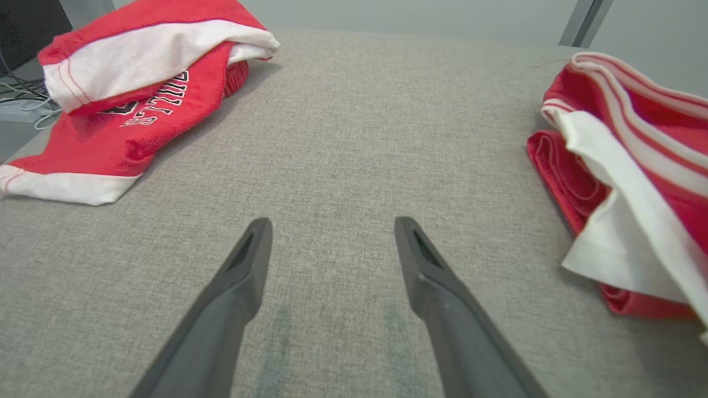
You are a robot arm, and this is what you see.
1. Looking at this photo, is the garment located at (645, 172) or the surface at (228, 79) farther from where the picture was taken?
surface at (228, 79)
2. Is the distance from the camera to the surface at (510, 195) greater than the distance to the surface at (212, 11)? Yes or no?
no
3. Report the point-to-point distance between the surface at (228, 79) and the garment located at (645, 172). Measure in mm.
257
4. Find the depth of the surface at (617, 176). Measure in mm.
136
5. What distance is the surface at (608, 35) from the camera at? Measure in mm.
574
